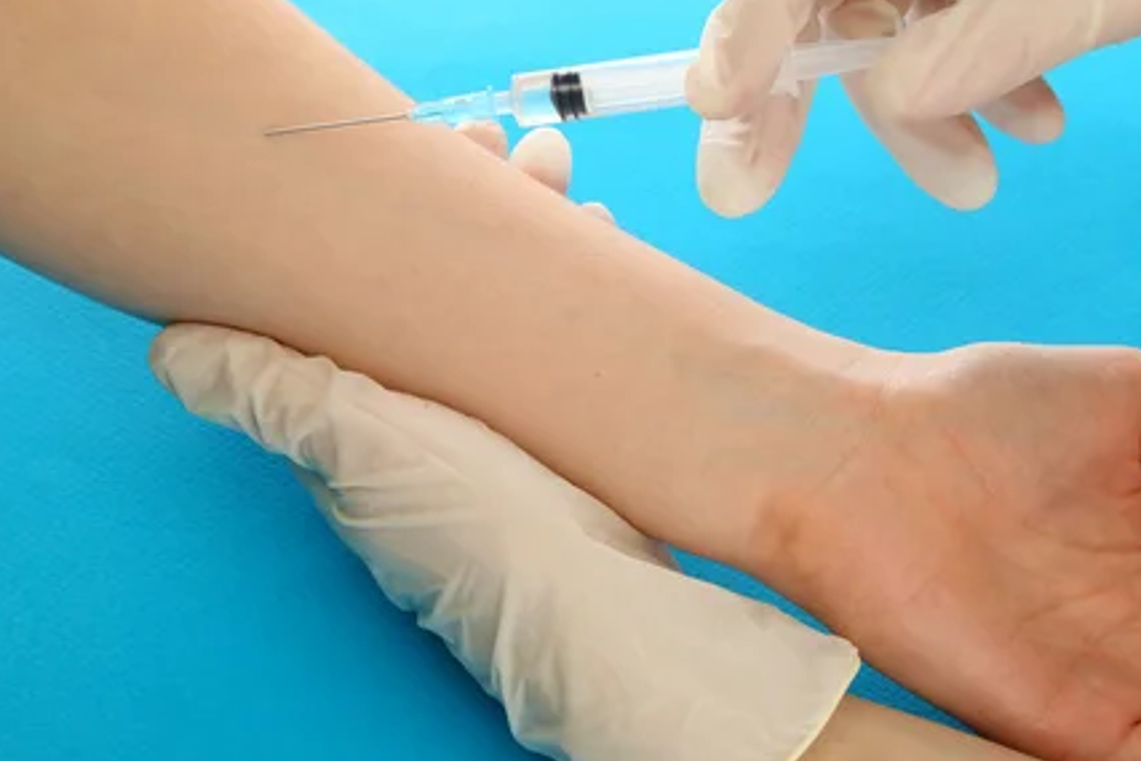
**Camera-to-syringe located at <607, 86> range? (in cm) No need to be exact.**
56 cm.

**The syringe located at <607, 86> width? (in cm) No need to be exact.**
1 cm.

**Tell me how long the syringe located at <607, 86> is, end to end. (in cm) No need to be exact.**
14 cm.

